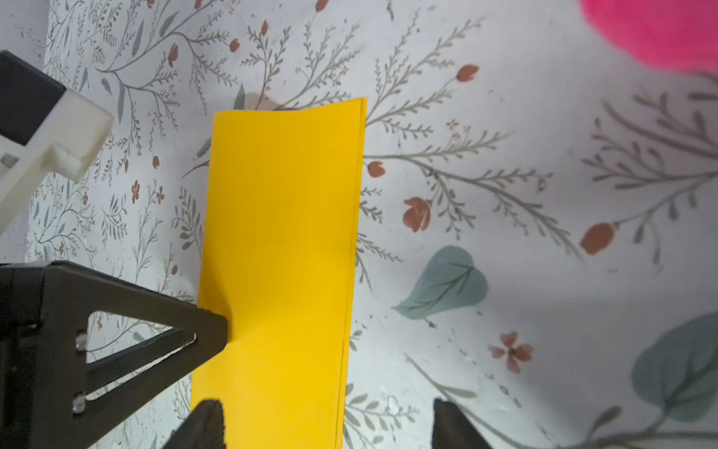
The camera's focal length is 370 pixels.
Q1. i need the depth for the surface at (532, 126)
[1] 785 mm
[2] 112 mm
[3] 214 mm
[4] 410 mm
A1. 2

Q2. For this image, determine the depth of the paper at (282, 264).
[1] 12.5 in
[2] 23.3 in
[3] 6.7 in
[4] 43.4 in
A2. 3

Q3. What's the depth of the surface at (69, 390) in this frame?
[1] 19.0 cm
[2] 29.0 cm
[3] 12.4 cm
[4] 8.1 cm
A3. 3

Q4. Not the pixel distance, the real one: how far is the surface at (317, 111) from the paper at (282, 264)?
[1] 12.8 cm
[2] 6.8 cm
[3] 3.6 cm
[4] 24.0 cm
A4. 2

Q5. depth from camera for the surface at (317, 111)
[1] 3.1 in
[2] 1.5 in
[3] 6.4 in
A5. 3

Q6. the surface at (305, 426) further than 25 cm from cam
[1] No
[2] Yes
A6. 1

